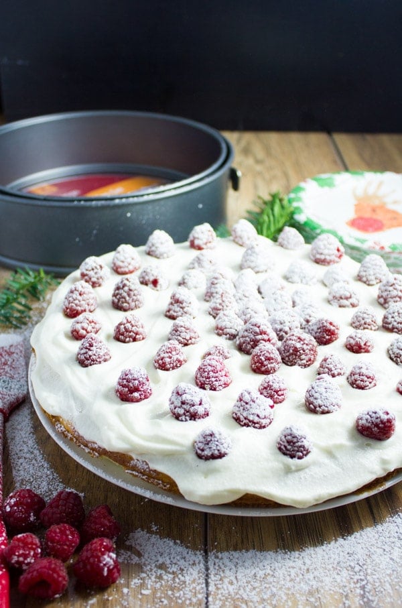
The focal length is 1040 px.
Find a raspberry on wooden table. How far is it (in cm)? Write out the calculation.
Position in the image: (44, 578)
Edge pixels: (18, 587), (66, 572)
Apparent size = sqrt((66 - 18)^2 + (587 - 572)^2) = 50 px
Actual size: about 2.1 cm
Depth = focal length * actual size / apparent size = 1040 * 2.1 / 50 = 43.7 cm
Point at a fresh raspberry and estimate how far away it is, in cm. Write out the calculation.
Position in the image: (97, 564)
Edge pixels: (91, 586), (104, 538)
Apparent size = sqrt((104 - 91)^2 + (586 - 538)^2) = 50 px
Actual size: about 2.1 cm
Depth = focal length * actual size / apparent size = 1040 * 2.1 / 50 = 43.7 cm
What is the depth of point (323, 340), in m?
0.521
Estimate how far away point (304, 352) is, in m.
0.502
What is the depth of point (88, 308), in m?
0.549
